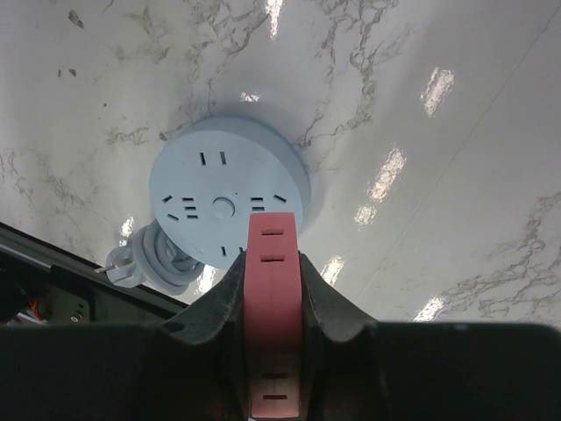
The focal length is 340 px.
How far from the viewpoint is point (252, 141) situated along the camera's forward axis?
0.187 metres

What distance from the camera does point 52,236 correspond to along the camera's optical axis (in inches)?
12.83

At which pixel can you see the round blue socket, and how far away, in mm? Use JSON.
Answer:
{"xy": [226, 193], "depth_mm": 208}

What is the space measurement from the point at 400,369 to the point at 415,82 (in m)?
0.177

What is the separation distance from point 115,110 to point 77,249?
164 millimetres

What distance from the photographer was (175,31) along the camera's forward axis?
7.62 inches

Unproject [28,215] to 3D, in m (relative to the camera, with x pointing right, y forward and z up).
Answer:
(-0.234, 0.318, -0.004)

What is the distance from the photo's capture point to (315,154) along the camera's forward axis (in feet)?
0.697

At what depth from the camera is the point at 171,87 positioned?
0.698 feet

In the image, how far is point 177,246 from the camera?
251 millimetres

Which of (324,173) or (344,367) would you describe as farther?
(324,173)

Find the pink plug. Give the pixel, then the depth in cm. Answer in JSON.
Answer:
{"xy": [273, 263], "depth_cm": 10.3}

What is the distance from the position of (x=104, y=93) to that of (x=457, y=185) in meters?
0.231

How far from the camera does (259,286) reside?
0.096 m

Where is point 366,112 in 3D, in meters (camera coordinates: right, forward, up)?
(0.049, 0.191, 0.055)

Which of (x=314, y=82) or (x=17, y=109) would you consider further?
(x=17, y=109)

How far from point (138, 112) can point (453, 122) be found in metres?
0.194

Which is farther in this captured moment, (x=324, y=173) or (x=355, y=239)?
(x=355, y=239)

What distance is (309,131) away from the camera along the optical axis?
0.674 ft
